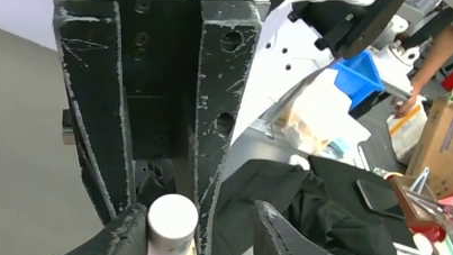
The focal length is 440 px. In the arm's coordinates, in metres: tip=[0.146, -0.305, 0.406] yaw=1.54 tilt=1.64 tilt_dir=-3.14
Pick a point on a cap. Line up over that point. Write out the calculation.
Cap: pixel (170, 218)
Going straight down, the gripper lands: below the image
Offset right in the image ~ -0.011 m
Offset up in the image ~ -0.007 m (measured parallel to the ground, though from here the point appears above the landing spot)
Image right, in the arm's axes = (cos(yaw), sin(yaw)) = (cos(1.54), sin(1.54)) = (0.031, 1.000)
Image up, in the arm's axes = (-sin(yaw), cos(yaw)) = (-1.000, 0.031)
Move = offset right * image right + offset up * image up = -0.011 * (0.031, 1.000) + (-0.007) * (-1.000, 0.031) = (0.007, -0.011) m
Goal = tip + move = (0.146, -0.305) + (0.007, -0.011) = (0.153, -0.316) m
Length of the move = sqrt(0.007**2 + (-0.011)**2) = 0.013 m
Lined up before the move (within 0.02 m)? 0.013 < 0.02, so yes
